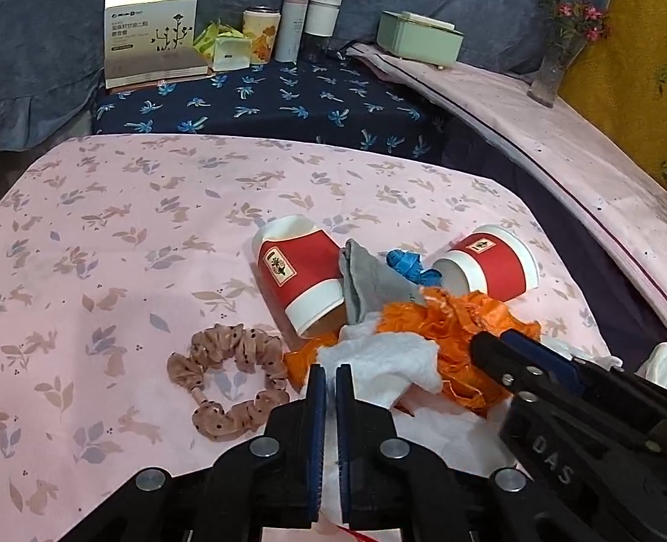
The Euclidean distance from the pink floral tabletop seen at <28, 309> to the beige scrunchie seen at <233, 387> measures 181 mm.
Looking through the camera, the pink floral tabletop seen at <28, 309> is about 215 mm away.
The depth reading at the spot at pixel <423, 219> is 380 mm.
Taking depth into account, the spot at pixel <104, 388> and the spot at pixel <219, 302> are 102 mm apart.
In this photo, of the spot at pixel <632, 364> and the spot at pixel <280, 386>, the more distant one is the spot at pixel <632, 364>.
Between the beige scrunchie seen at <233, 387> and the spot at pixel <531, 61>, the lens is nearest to the beige scrunchie seen at <233, 387>.
